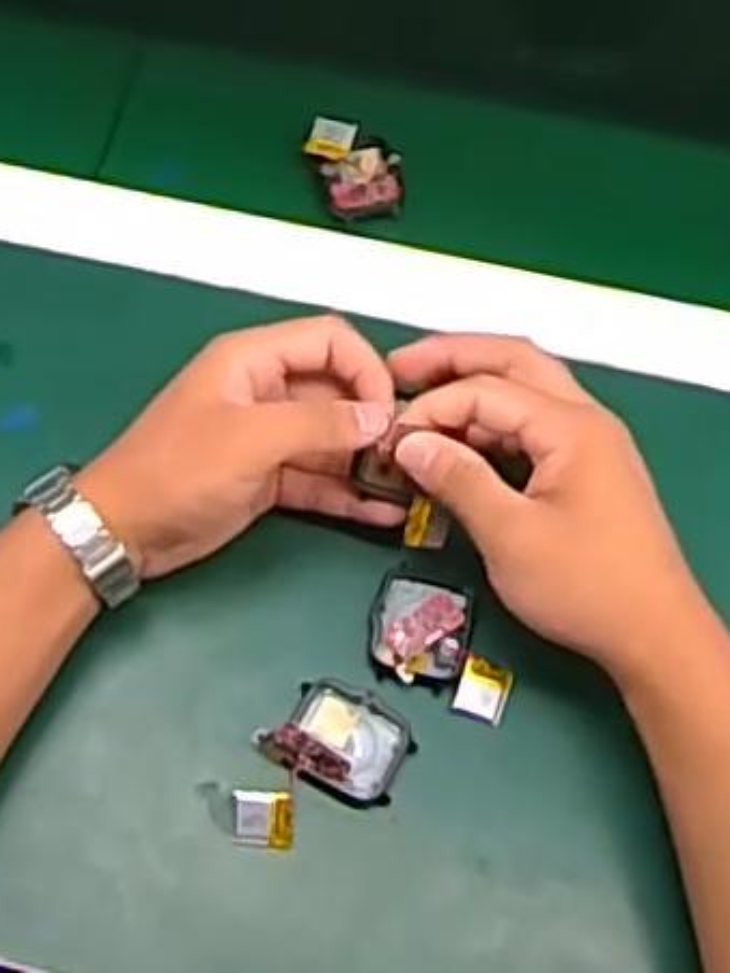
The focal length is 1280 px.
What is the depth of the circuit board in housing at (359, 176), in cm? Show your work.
Edge pixels: (350, 120), (350, 223)
Real size: about 4.8 cm
Apparent size = 223 - 120 = 103 px
Depth = focal length * real size / apparent size = 1280 * 4.8 / 103 = 59.7 cm
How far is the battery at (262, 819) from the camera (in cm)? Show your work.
Edge pixels: (232, 819), (294, 819)
Real size: about 2.3 cm
Apparent size = 294 - 232 = 62 px
Depth = focal length * real size / apparent size = 1280 * 2.3 / 62 = 47.5 cm
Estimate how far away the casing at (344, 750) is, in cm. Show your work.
Edge pixels: (260, 728), (388, 802)
Real size: about 5.7 cm
Apparent size = sqrt((388 - 260)^2 + (802 - 728)^2) = 148 px
Depth = focal length * real size / apparent size = 1280 * 5.7 / 148 = 49.3 cm
